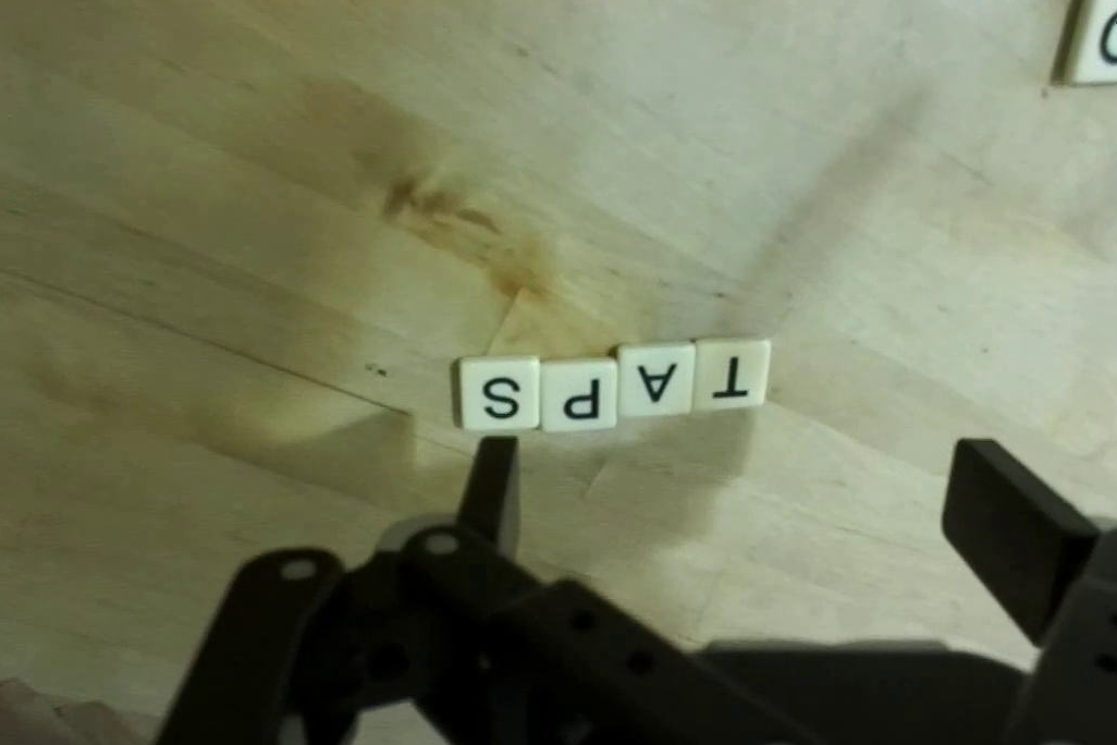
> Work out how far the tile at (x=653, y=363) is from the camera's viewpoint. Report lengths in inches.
approx. 7.6 in
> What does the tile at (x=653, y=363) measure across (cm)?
approx. 1.8 cm
